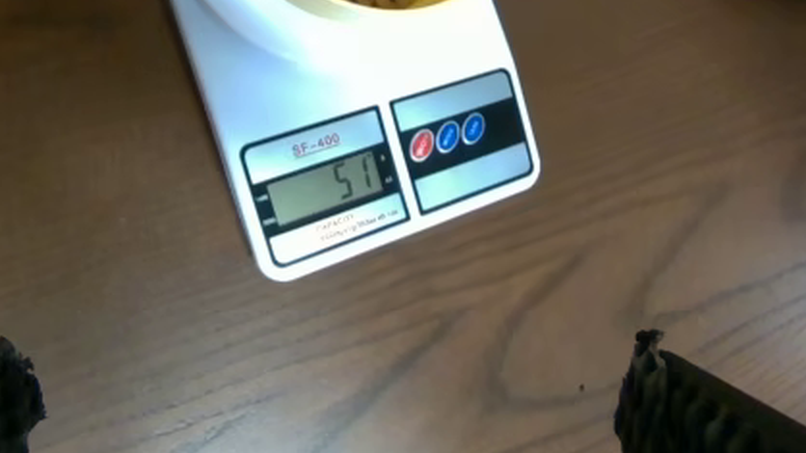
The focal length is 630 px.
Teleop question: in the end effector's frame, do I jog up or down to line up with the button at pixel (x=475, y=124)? down
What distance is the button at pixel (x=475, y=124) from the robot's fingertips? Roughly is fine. 226 mm
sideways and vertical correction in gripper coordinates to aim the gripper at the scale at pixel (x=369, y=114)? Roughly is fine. 16 mm to the right and 33 mm down
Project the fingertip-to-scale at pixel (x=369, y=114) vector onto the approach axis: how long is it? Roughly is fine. 195 mm
